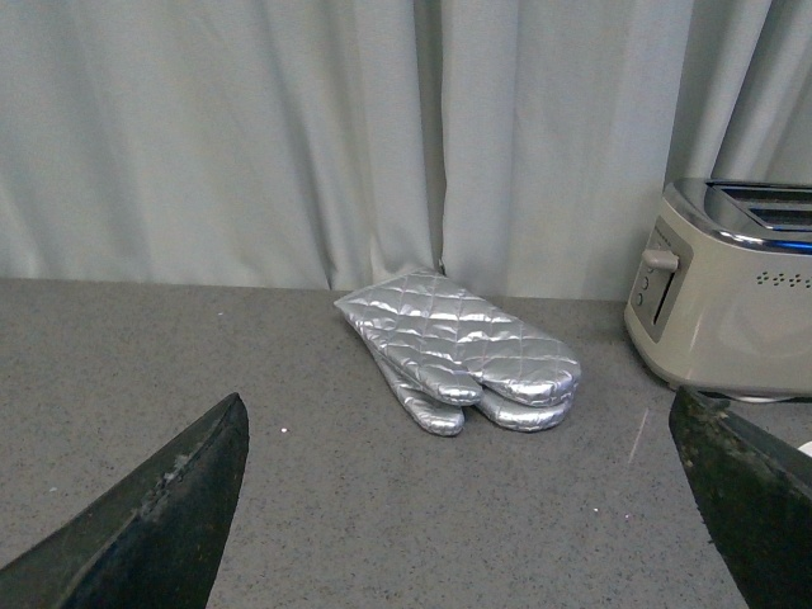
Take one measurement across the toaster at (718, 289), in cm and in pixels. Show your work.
Real span ≈ 22.0 cm
Endpoints: (718, 182), (718, 391)
Span in the image = 391 - 182 = 209 px
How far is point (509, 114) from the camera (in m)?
0.550
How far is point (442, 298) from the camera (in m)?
0.614
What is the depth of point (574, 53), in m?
0.526
